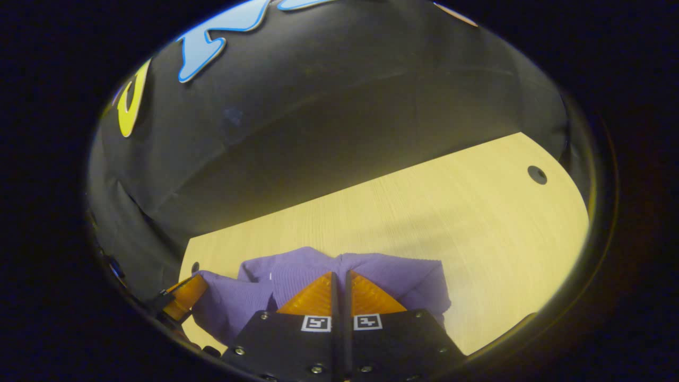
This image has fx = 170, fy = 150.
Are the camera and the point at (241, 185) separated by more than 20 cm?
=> yep
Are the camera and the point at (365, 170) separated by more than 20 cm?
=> yep
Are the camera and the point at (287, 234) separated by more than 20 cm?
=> yep
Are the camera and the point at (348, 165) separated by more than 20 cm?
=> yep
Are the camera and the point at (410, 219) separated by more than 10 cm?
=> yep
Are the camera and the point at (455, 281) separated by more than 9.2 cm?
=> yep
